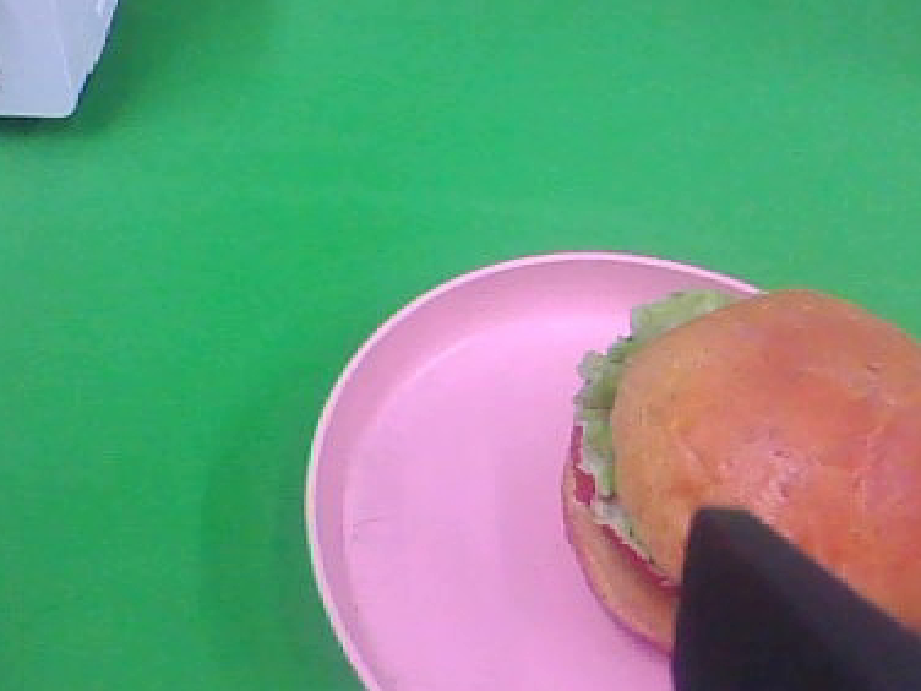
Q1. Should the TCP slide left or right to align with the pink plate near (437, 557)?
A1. Right, no doubt.

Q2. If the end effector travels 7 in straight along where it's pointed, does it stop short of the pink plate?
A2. Yes

